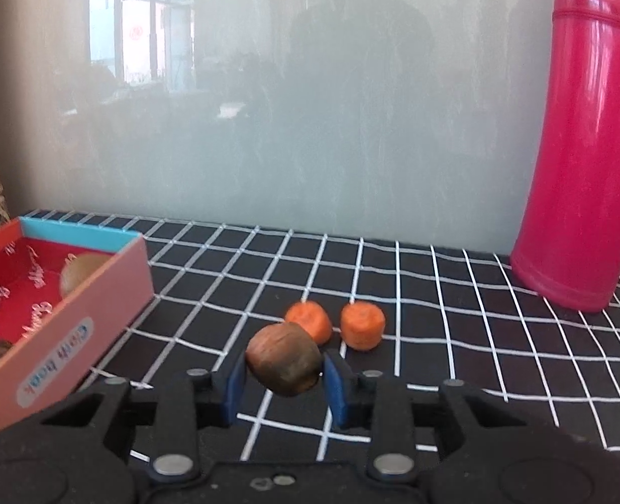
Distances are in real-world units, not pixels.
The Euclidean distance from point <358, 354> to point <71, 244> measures 266 millimetres.
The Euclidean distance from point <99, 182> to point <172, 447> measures 533 millimetres.
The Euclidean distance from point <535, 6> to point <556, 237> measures 259 millimetres.
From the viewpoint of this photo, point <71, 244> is 292 millimetres away.
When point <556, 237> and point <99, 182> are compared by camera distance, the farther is point <99, 182>.
